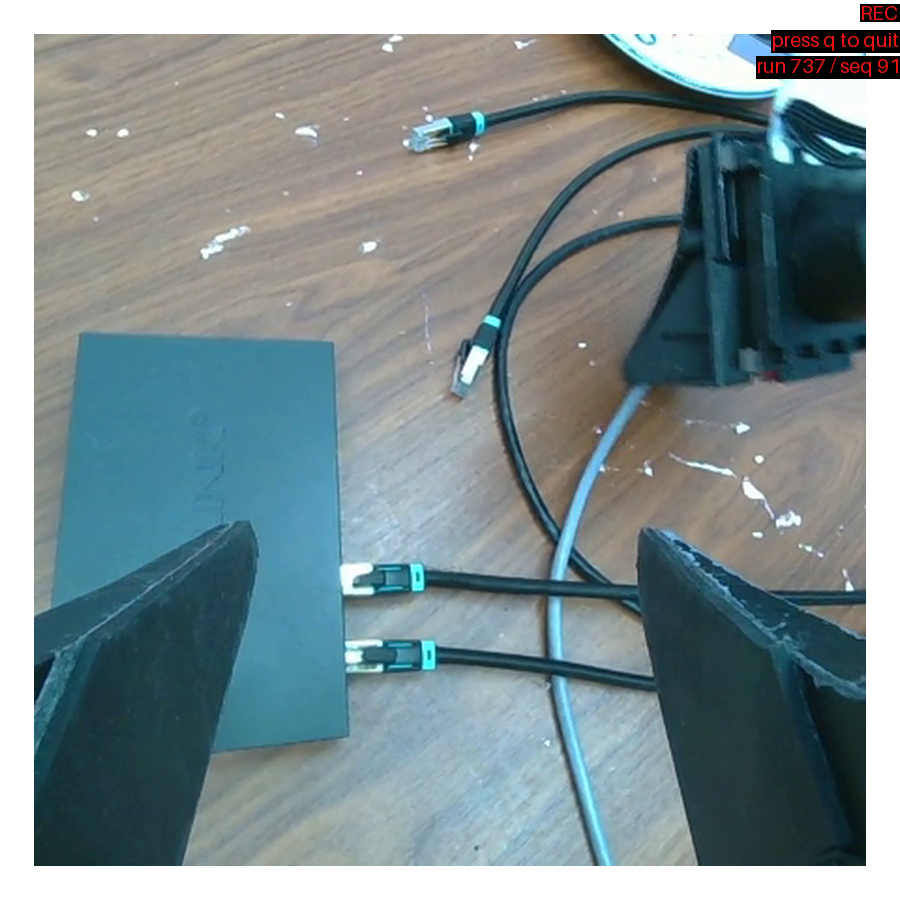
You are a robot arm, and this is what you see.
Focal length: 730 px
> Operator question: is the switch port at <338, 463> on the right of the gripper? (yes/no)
No
